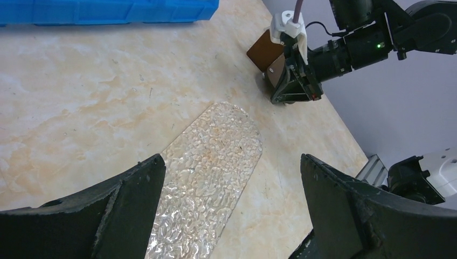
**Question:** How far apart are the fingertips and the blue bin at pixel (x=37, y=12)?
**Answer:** approx. 251 millimetres

